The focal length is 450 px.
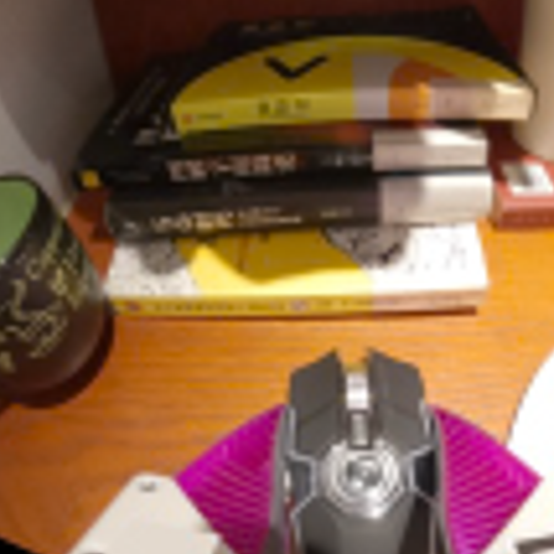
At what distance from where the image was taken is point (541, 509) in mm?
78

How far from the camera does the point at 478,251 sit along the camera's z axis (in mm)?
227

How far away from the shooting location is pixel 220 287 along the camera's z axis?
24.3cm

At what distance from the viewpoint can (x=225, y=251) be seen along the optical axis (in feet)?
0.840

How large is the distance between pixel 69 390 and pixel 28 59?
8.91 inches

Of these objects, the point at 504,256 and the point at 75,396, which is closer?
the point at 75,396

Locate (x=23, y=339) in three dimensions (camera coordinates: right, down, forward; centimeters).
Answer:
(-11.9, 3.1, 18.5)

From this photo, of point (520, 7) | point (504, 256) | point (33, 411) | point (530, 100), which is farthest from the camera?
point (520, 7)

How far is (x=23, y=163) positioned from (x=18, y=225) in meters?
0.127

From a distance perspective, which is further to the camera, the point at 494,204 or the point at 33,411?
the point at 494,204

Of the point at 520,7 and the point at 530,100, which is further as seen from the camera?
the point at 520,7

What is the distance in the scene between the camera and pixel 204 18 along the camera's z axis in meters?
0.335

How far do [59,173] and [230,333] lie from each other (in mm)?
199

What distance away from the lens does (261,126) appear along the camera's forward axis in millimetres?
242

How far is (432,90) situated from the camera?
0.710ft

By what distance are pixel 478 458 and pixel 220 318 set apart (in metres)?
0.174

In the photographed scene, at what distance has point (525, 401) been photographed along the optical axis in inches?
7.63

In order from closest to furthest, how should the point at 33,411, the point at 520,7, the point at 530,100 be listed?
the point at 530,100
the point at 33,411
the point at 520,7

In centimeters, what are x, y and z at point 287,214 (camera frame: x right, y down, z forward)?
(0.5, -3.3, 24.2)

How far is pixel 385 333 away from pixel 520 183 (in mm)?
139

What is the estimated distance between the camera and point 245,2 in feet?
1.053

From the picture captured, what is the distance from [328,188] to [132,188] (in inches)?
4.54

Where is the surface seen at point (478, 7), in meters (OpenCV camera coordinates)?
(0.159, -0.221, 0.297)
